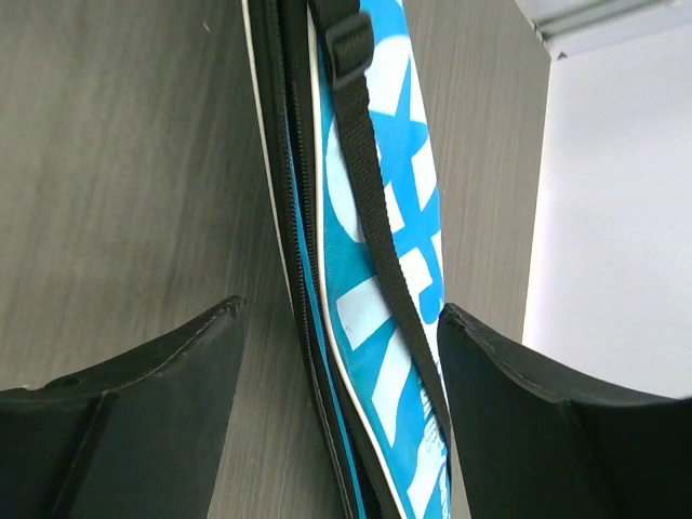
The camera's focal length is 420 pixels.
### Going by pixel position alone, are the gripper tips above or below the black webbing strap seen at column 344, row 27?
Below.

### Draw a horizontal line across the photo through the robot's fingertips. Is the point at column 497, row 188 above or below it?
Above.

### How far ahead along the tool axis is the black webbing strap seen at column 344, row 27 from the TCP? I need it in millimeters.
59 mm.

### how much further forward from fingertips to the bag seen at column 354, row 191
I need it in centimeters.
4.9 cm.

